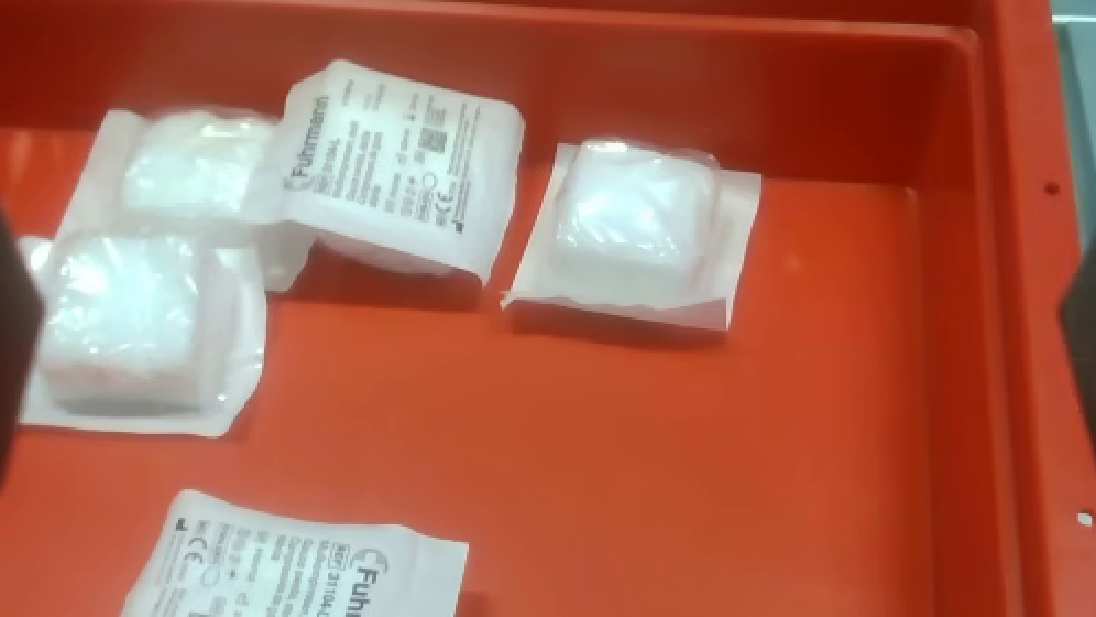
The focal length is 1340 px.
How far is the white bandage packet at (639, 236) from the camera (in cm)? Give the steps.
Real size ≈ 7.0 cm
Opposite edges: (537, 218), (745, 255)
Apparent size = √((745 - 537)² + (255 - 218)²) = 211 px
Depth = focal length × real size / apparent size = 1340 × 7.0 / 211 = 44.5 cm
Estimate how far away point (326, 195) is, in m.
0.421
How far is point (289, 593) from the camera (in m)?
0.351
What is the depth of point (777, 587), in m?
0.382
